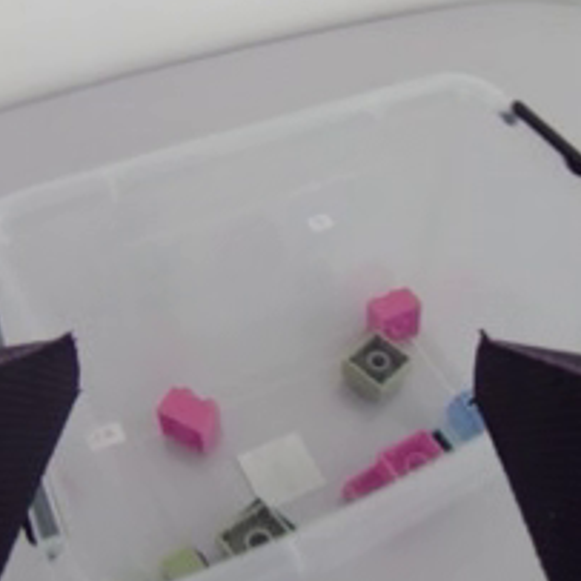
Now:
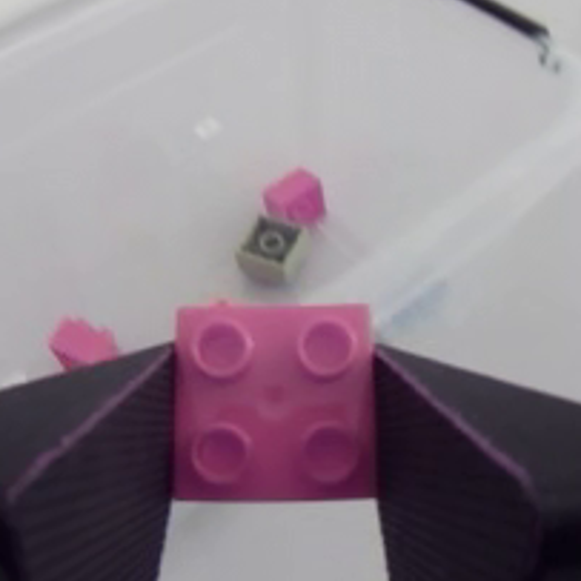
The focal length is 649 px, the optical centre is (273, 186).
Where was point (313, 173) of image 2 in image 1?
[415, 294]
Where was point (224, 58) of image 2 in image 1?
[369, 183]
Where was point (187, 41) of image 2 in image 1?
[343, 164]
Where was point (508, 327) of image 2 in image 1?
hidden
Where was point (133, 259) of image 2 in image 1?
[243, 340]
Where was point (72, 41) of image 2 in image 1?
[249, 150]
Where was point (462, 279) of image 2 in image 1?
hidden
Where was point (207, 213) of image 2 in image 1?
[316, 310]
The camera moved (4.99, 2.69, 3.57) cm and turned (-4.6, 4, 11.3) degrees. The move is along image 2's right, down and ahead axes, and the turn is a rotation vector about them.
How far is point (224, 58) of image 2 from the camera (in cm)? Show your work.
Same point in image 1: (369, 183)
Lens distortion: small
Without the rotation = (369, 183) rotated by (4.6, -4, -11.3) degrees = (316, 117)
Parallax in x = 316 - 224 = 92 px
Pixels from centre = 316 - 273 = 43 px
Depth = (focal length * move right - pixels from centre * move ahead) / parallax = (649 * 4.99 - 43 * 3.57) / 92 = (3238.51 - 153.51) / 92 = 3085 / 92 = 33.5 cm
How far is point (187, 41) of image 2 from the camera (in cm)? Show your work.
Same point in image 1: (343, 164)
Lens distortion: small
Without the rotation = (343, 164) rotated by (4.6, -4, -11.3) degrees = (287, 103)
Parallax in x = 287 - 187 = 100 px
Pixels from centre = 287 - 273 = 14 px
Depth = (focal length * move right - pixels from centre * move ahead) / parallax = (649 * 4.99 - 14 * 3.57) / 100 = (3238.51 - 49.98) / 100 = 3188.53 / 100 = 31.9 cm
